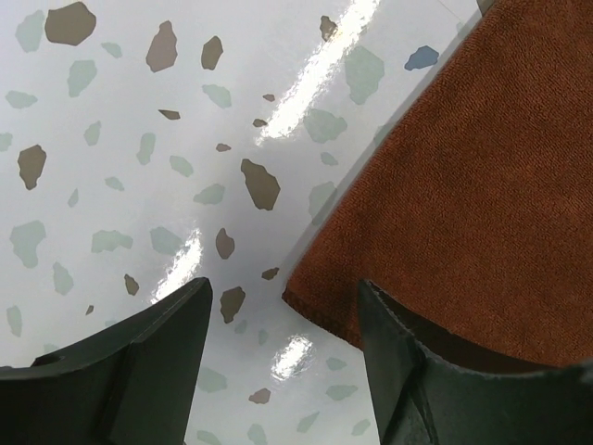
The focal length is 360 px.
> How far apart are the jaw tips and the rust-brown towel near (466, 217)?
(A) 9.1 centimetres
(B) 5.2 centimetres
A
